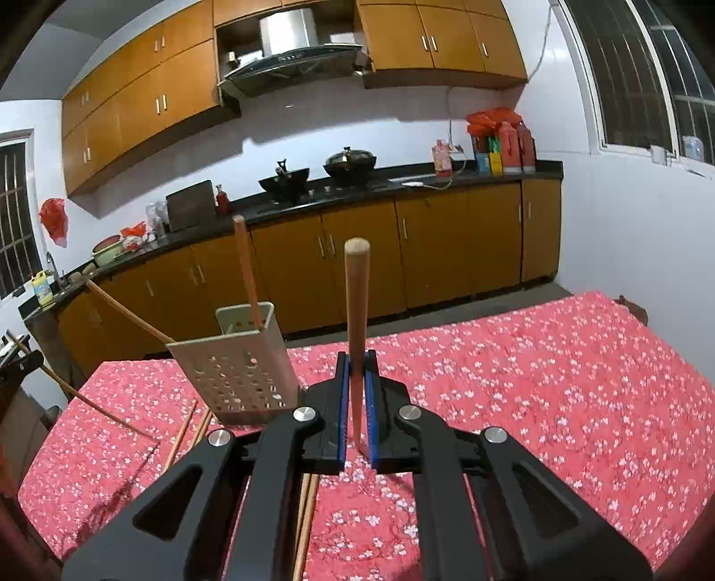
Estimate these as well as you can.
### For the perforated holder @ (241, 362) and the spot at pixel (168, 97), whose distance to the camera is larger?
The spot at pixel (168, 97) is deeper.

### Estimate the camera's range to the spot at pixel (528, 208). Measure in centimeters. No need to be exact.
I'd say 140 centimeters.

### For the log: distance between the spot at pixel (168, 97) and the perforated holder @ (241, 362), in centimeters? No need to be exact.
Around 186 centimeters.

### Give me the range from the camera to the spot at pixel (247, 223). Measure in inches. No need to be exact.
Around 52 inches.

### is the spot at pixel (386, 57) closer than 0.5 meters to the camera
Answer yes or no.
no

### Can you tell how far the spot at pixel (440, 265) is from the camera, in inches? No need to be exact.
Its depth is about 59 inches.

